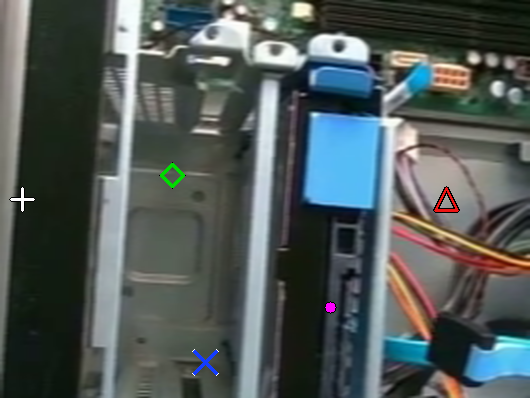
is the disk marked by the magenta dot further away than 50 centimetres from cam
Nope

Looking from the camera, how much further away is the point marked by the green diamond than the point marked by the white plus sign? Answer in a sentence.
Depth difference is 17.5 centimetres.

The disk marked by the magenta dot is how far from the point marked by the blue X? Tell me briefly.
About 15.3 centimetres.

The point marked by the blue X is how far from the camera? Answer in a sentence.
I'd say 34.7 centimetres.

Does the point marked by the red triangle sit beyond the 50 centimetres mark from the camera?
Nope

